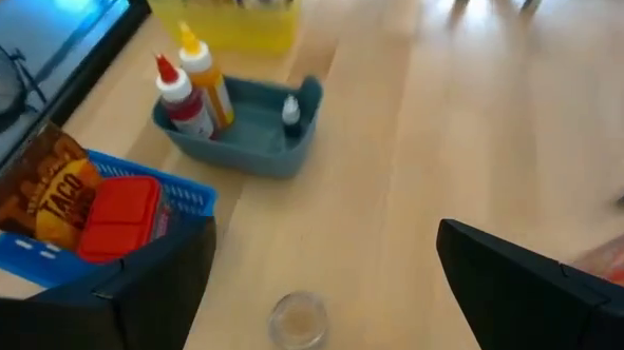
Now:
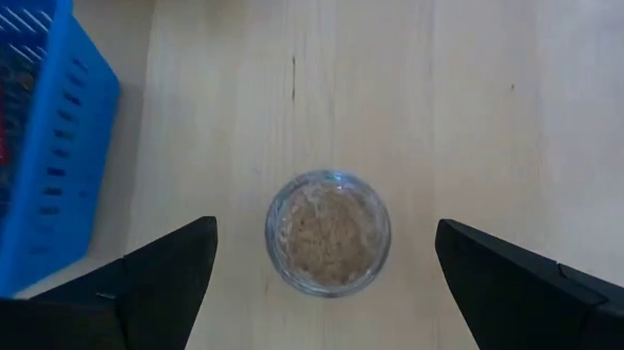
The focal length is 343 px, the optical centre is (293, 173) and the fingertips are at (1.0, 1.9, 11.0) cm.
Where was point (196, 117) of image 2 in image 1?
[249, 251]
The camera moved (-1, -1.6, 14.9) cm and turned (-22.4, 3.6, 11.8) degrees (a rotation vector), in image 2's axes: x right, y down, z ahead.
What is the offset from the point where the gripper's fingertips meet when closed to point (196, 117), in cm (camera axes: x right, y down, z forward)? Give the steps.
In image 1: (249, 251)
Lens distortion: small
Without the rotation = (249, 251) rotated by (22.4, -3.6, -11.8) degrees = (231, 126)
Disparity in x = 231 − 196 = 35 px
Pixels from centre = 231 − 293 = -62 px
Depth = (focal length × move right − pixels from centre × move ahead) ÷ disparity = (343 × (-1) − (-62) × 14.9) ÷ 35 = (-343 − (-923.8)) ÷ 35 = 580.8 ÷ 35 = 16.6 cm
Right of the camera = (x − centre x) × depth ÷ focal length = (196 − 293) × 16.6 ÷ 343 = -4.7 cm
Down from the camera = (y − centre y) × depth ÷ focal length = (117 − 173) × 16.6 ÷ 343 = -2.7 cm
Offset = (right, down, depth) − fingertips = (-4.7, -2.7, 16.6) − (1.0, 1.9, 11.0) = (-5.7, -4.6, 5.6) cm
If I closed now, would that point be between the fingertips? no
